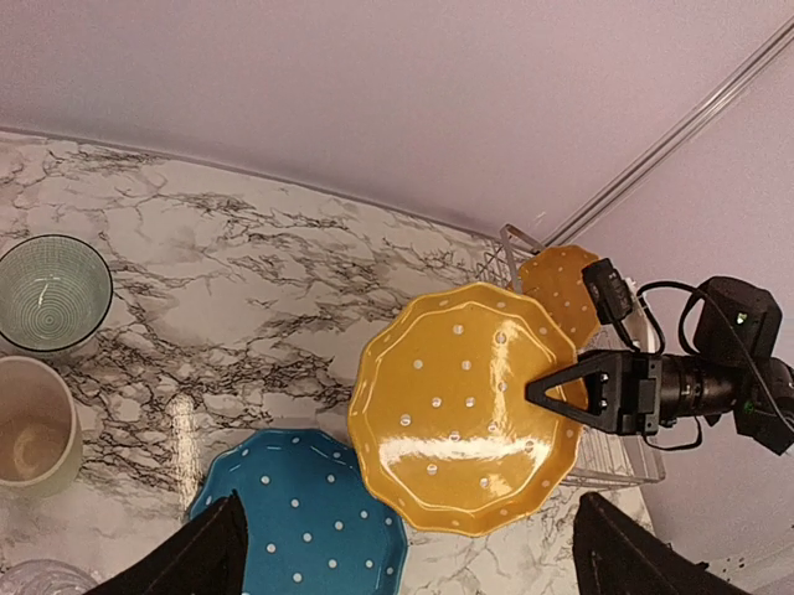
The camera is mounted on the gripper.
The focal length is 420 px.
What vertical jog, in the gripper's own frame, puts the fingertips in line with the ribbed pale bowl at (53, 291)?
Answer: 2.2 centimeters down
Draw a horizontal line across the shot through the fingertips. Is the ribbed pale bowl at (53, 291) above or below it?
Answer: above
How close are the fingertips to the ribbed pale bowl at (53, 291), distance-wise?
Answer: roughly 38.1 centimeters
